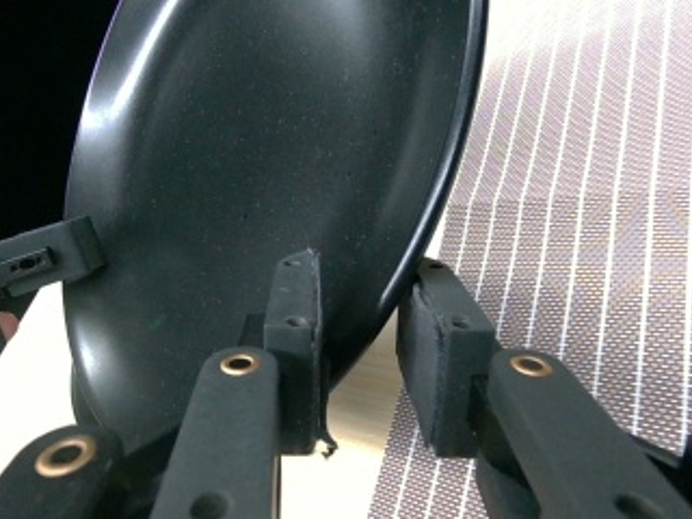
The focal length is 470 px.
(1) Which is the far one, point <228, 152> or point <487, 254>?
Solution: Point <487, 254>.
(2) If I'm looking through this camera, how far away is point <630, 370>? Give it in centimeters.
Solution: 17.0 cm.
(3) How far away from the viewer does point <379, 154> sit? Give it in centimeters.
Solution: 12.0 cm.
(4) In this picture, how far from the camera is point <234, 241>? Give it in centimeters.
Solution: 17.6 cm.
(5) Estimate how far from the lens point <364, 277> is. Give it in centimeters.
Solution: 9.7 cm.
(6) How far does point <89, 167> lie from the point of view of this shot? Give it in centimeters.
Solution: 22.7 cm.
